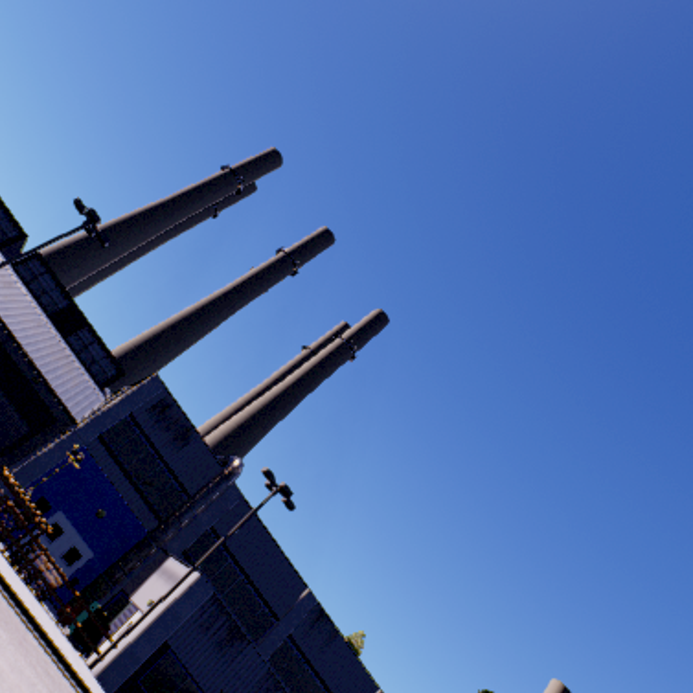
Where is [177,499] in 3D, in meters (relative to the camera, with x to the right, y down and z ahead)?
(-9.38, 8.19, 36.02)

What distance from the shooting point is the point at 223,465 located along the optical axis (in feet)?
125

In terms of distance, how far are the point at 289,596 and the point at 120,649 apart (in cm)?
1342

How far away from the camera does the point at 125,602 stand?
32.1m

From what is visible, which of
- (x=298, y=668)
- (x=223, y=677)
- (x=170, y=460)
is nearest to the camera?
(x=223, y=677)

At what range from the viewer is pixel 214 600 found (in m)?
28.4

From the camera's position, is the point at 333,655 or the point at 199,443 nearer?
the point at 199,443

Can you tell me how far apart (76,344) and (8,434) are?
7539mm

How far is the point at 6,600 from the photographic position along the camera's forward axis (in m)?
20.6

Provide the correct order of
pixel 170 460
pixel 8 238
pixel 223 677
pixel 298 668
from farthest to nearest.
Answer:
pixel 8 238, pixel 298 668, pixel 170 460, pixel 223 677

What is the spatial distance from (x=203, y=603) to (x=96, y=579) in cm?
783

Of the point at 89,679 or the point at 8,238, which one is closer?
the point at 89,679

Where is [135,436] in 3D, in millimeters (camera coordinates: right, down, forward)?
(-11694, 4621, 35302)

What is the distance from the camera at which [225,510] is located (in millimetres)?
36893

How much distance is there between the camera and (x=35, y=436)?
39.3 m

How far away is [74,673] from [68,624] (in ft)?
31.0

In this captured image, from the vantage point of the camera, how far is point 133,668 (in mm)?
26479

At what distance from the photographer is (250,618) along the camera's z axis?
37.3 m

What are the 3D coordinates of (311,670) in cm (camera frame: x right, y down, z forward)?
(-178, 1855, 3849)

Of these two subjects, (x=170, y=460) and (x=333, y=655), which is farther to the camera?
(x=333, y=655)

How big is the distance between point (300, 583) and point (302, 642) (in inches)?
124

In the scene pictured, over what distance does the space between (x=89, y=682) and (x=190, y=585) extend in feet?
18.0

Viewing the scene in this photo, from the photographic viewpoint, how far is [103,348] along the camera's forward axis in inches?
1757
